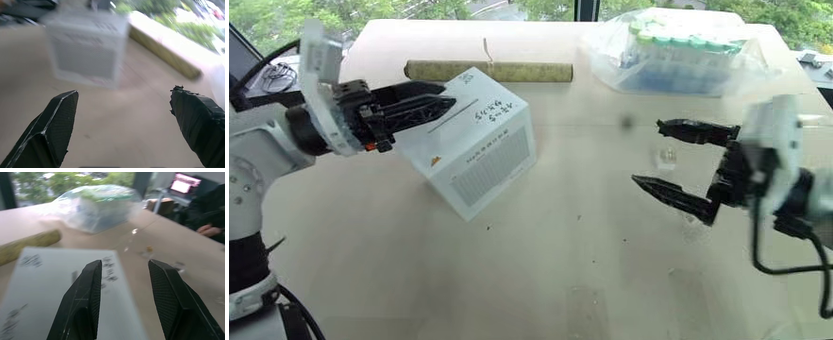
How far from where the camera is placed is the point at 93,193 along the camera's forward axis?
47.1 cm

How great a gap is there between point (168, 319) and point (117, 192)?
0.549m

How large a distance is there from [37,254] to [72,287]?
0.129 m

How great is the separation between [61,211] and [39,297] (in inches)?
15.49

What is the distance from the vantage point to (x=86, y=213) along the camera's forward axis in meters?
0.462

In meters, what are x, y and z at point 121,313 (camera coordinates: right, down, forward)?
(0.009, 0.059, 0.140)

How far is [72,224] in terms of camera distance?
47.3cm

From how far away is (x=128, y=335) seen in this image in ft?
0.408

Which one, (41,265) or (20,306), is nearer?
(20,306)

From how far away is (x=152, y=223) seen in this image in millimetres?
697

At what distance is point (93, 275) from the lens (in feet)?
0.242

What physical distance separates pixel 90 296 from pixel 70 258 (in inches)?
5.04

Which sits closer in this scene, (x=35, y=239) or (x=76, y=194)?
(x=35, y=239)

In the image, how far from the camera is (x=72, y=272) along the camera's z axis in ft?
0.536

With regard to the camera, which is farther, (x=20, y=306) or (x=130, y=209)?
(x=130, y=209)

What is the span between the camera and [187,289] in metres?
0.064

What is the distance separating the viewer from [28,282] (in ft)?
0.465

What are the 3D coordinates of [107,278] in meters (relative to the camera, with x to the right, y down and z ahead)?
(-0.007, 0.028, 0.170)

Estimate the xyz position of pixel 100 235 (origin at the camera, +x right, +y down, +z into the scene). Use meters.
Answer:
(-0.046, -0.072, 0.502)

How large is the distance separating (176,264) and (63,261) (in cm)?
38.5

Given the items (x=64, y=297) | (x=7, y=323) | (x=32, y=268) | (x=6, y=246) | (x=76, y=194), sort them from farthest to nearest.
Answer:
(x=76, y=194) > (x=6, y=246) > (x=32, y=268) > (x=7, y=323) > (x=64, y=297)

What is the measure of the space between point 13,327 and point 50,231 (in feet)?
1.106

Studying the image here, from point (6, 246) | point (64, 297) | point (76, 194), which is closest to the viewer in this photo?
point (64, 297)
